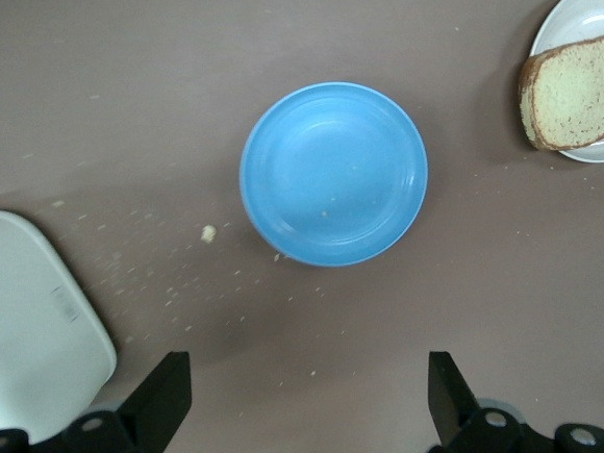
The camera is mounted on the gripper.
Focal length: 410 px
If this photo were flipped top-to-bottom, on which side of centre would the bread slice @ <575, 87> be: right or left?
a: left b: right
b
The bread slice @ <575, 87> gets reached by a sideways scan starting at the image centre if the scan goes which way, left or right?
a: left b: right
b
